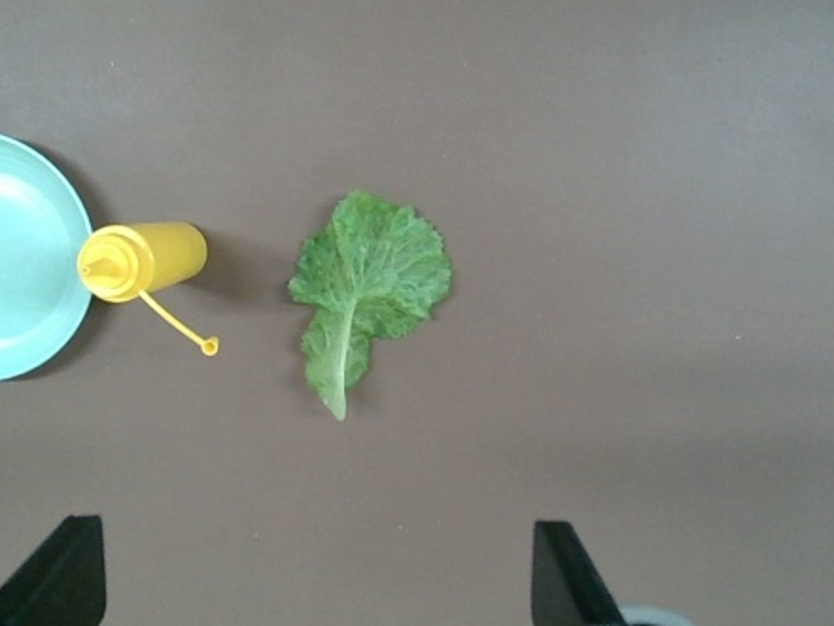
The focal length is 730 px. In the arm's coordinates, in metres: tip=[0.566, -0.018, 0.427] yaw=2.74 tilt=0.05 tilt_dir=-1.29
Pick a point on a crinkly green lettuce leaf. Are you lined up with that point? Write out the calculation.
Crinkly green lettuce leaf: pixel (364, 282)
Spot straight below the gripper: (373, 308)
Offset right in the picture ≈ -0.007 m
Offset up in the picture ≈ 0.021 m
Picture right, in the arm's axes = (cos(yaw), sin(yaw)) = (cos(2.74), sin(2.74)) = (-0.920, 0.391)
Picture up, in the arm's axes = (-sin(yaw), cos(yaw)) = (-0.391, -0.920)
Move = offset right · picture right + offset up · picture up = -0.007 · (-0.920, 0.391) + 0.021 · (-0.391, -0.920) = (-0.002, -0.022) m
New position = tip + move = (0.566, -0.018) + (-0.002, -0.022) = (0.564, -0.040) m
Length of the move = √((-0.002)² + (-0.022)²) = 0.022 m
Lined up (within 0.02 m)? 0.022 ≥ 0.02, so no
